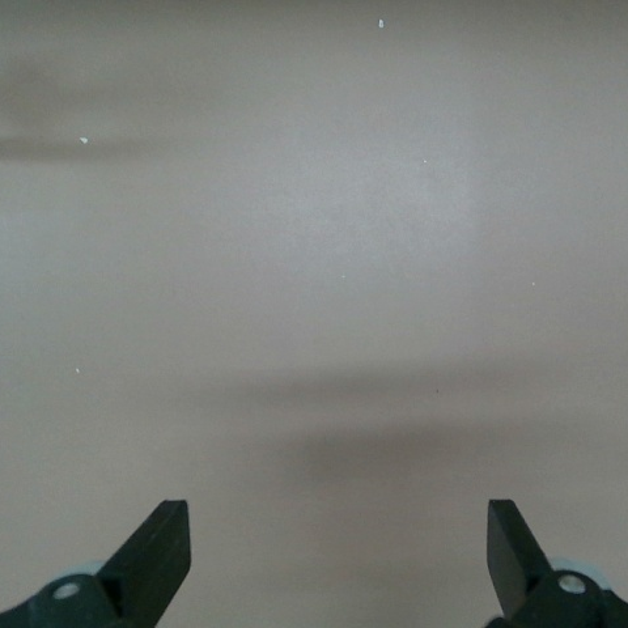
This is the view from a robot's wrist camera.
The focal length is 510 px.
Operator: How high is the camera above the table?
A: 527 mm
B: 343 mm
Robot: A: 527 mm
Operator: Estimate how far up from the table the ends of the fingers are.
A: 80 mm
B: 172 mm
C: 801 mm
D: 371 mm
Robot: D: 371 mm
